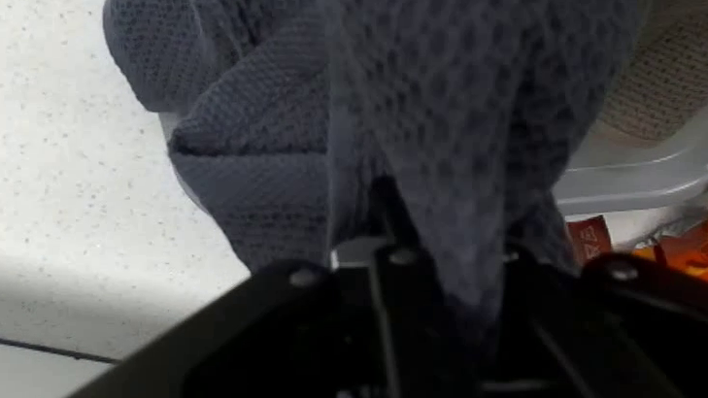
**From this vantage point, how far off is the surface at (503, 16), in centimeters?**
It's 11.9 centimeters away.

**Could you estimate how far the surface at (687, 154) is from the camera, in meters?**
About 0.395 meters.

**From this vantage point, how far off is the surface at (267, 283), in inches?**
It's about 4.6 inches away.

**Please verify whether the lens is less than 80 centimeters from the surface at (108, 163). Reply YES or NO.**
YES

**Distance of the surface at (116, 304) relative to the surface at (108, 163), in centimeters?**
11.5 centimeters

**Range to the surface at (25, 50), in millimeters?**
It's roughly 332 millimeters from the lens.

